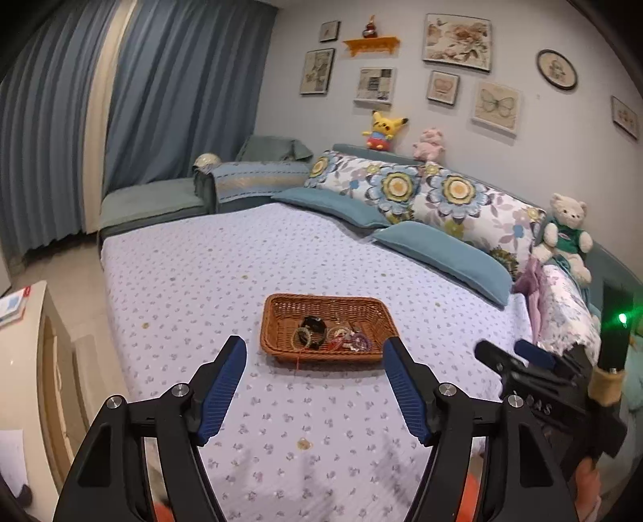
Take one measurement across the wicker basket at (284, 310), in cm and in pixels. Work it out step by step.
Actual span ≈ 29.1 cm
Edges: (261, 326), (398, 332)
Span in pixels = sqrt((398 - 261)^2 + (332 - 326)^2) = 137 px
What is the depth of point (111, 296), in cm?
53.4
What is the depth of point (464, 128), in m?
1.054
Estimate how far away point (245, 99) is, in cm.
203.1
